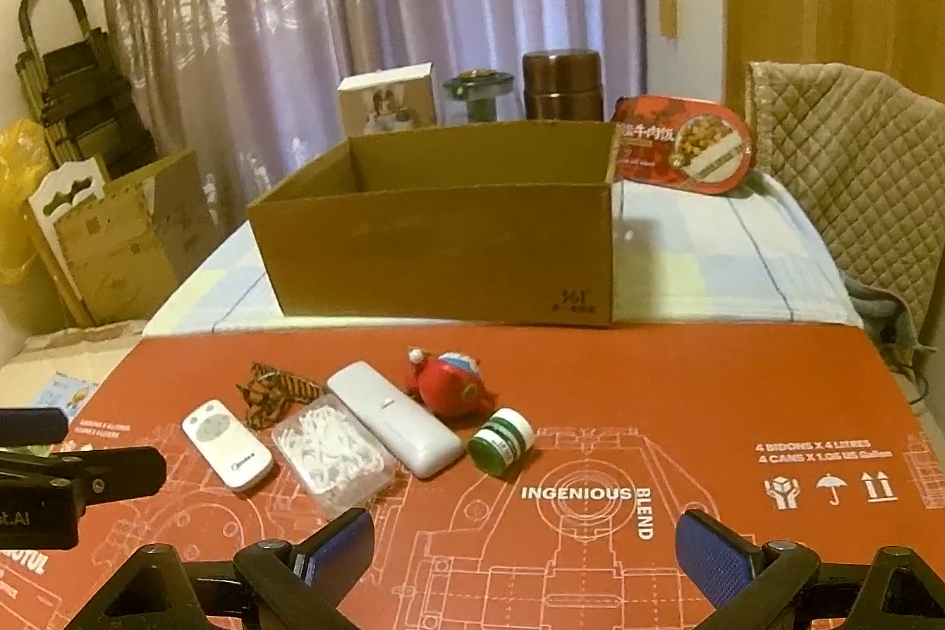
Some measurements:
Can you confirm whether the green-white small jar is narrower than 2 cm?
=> No.
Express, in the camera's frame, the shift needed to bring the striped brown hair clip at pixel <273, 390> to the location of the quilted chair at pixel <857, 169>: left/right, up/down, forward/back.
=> Right: 72.3 cm; up: 34.5 cm; forward: 26.3 cm.
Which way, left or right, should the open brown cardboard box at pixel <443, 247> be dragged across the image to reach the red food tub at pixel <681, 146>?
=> Right.
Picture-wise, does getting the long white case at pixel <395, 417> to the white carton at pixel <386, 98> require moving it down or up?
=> Up.
